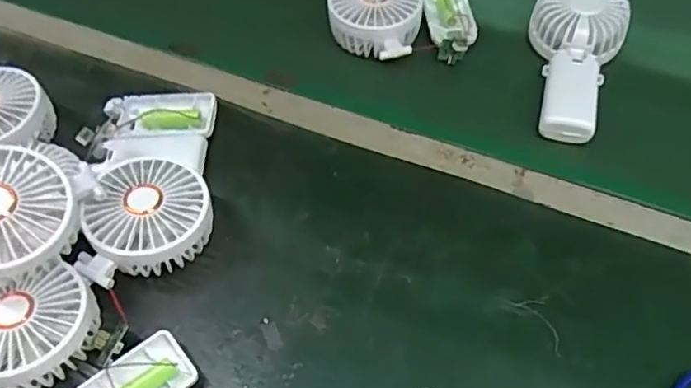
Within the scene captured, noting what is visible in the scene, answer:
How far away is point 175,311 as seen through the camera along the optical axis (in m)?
0.434

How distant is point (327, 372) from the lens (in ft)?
1.305

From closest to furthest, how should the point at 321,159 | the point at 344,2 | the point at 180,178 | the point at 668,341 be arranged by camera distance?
the point at 668,341 → the point at 180,178 → the point at 321,159 → the point at 344,2

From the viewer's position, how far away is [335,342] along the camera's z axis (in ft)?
1.346

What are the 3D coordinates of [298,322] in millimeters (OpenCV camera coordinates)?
(-33, 92, 419)

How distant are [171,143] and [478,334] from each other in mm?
289

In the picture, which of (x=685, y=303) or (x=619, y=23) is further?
(x=619, y=23)

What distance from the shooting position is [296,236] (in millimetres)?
460

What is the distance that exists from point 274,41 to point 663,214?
0.406 meters

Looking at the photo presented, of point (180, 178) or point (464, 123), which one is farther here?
point (464, 123)

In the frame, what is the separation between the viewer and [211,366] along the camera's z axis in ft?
1.335

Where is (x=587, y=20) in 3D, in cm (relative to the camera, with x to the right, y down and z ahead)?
(21.9, -15.6, 54.4)

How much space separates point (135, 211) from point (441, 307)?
0.747 ft

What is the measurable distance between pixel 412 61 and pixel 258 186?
0.204m

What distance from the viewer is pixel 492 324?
0.408 metres

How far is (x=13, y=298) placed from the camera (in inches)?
15.64

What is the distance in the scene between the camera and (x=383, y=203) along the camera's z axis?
470mm

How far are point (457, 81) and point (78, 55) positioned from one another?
364mm

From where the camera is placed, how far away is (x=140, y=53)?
596mm

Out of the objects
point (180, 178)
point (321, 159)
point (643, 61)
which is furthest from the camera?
point (643, 61)

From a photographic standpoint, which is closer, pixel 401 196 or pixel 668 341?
pixel 668 341

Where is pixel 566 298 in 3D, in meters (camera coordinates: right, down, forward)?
(0.157, 0.074, 0.410)

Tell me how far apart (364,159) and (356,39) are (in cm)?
13.6
